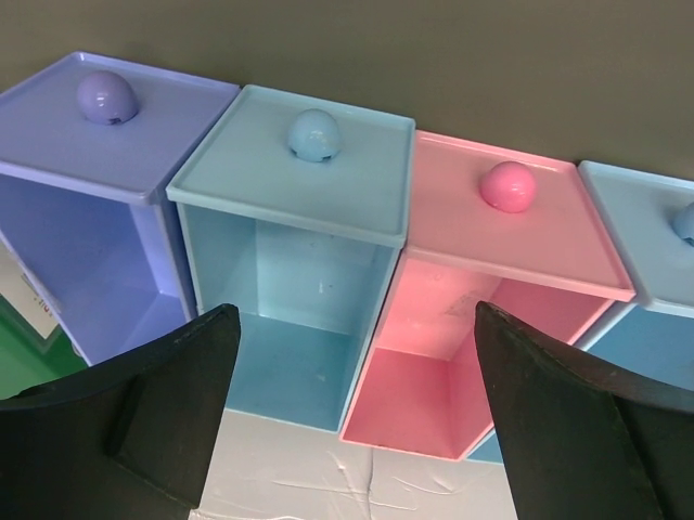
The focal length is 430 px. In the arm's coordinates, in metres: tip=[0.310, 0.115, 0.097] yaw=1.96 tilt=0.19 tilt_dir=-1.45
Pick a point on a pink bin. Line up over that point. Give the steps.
Pink bin: pixel (545, 262)
Spot straight below the gripper: (387, 181)
Gap right in the image: about 0.061 m
Gap up in the image: about 0.019 m (measured parallel to the ground, though from here the point appears below the landing spot)
Image right, in the arm's axes = (cos(yaw), sin(yaw)) = (cos(1.96), sin(1.96)) = (-0.379, 0.925)
Image up, in the arm's axes = (-sin(yaw), cos(yaw)) = (-0.925, -0.379)
Move = gap right * image right + gap up * image up = 0.061 * (-0.379, 0.925) + 0.019 * (-0.925, -0.379) = (-0.041, 0.049) m
Target = tip + move = (0.310, 0.115) + (-0.041, 0.049) = (0.269, 0.164) m
Distance to move = sqrt((-0.041)^2 + 0.049^2) = 0.064 m
Already lined up (within 0.02 m)? 0.064 >= 0.02, so no
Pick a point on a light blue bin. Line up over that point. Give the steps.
Light blue bin: pixel (295, 238)
Spot straight below the gripper: (387, 181)
Gap right in the image: about -0.049 m
Gap up in the image: about -0.040 m
Image right, in the arm's axes = (cos(yaw), sin(yaw)) = (cos(1.96), sin(1.96)) = (-0.379, 0.925)
Image up, in the arm's axes = (-sin(yaw), cos(yaw)) = (-0.925, -0.379)
Move = gap right * image right + gap up * image up = -0.049 * (-0.379, 0.925) + (-0.040) * (-0.925, -0.379) = (0.056, -0.030) m
Target = tip + move = (0.310, 0.115) + (0.056, -0.030) = (0.366, 0.085) m
Distance to move = sqrt(0.056^2 + (-0.030)^2) = 0.064 m
Already lined up (within 0.02 m)? 0.064 >= 0.02, so no
